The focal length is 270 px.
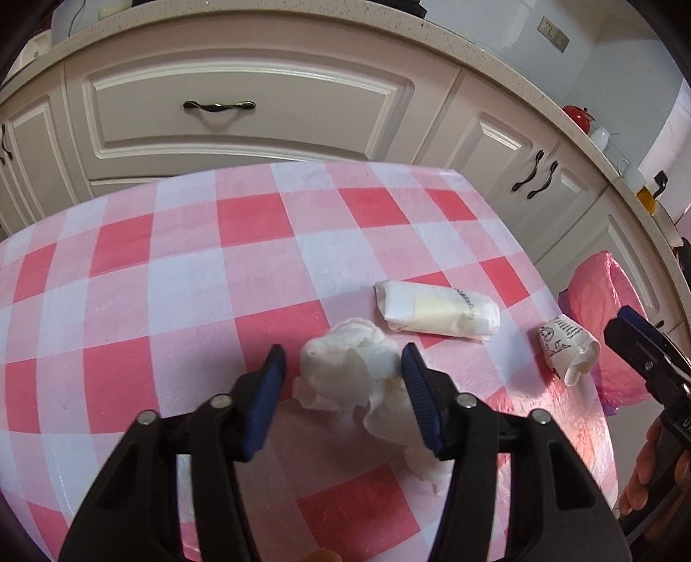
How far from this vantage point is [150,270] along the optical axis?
0.151 metres

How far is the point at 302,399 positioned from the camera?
122 mm

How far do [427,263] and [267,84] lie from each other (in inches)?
14.19

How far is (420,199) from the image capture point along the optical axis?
0.278 m

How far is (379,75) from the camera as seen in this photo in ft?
1.037

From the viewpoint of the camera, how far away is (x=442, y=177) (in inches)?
12.94

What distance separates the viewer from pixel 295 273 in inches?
7.19

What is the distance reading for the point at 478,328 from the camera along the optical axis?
0.542 feet

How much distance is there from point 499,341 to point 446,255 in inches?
3.69

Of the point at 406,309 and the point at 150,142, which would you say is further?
the point at 150,142

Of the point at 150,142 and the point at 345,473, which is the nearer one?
the point at 345,473

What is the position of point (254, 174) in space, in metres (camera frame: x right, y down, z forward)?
(-0.087, -0.106, 0.231)

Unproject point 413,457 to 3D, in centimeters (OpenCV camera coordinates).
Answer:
(3.8, 9.5, 12.0)

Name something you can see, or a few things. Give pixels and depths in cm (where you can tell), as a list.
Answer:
- pink bin [605,302]
- crumpled tissue [345,374]: 11.2 cm

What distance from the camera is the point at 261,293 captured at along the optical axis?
0.547 feet

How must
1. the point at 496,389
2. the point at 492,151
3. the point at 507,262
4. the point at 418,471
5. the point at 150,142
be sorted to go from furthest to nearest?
the point at 492,151, the point at 150,142, the point at 507,262, the point at 496,389, the point at 418,471

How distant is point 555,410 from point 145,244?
0.384 meters

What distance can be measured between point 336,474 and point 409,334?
104 millimetres
